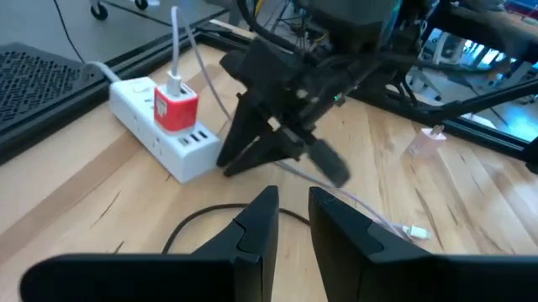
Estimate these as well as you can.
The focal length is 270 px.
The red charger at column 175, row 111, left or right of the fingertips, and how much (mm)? left 95 mm
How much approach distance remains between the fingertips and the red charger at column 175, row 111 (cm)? 14.2 cm
